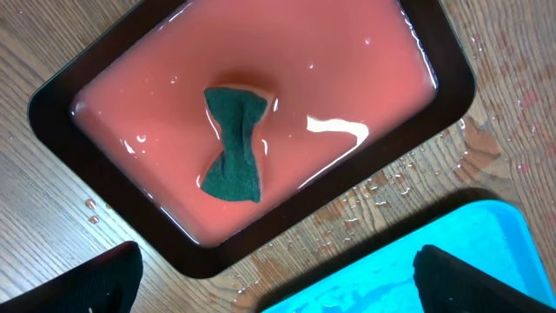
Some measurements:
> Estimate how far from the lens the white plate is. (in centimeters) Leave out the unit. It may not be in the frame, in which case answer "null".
null
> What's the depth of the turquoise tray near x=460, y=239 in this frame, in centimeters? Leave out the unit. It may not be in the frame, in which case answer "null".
28.3
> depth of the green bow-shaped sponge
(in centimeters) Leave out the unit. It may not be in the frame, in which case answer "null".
21.4
